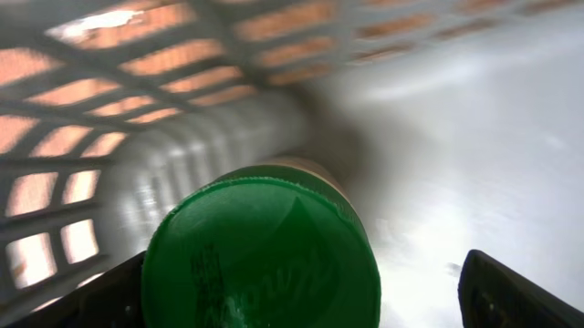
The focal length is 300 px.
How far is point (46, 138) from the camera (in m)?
0.113
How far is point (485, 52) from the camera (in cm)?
14.7
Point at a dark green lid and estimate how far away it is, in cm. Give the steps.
Position in the image: (260, 261)
Opposite edges: (149, 246), (369, 246)
Size in pixels = 369 - 149 = 220 px
Actual size ≈ 5.7 cm
Distance = focal length * actual size / size in pixels = 300 * 5.7 / 220 = 7.8 cm
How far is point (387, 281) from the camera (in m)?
0.162
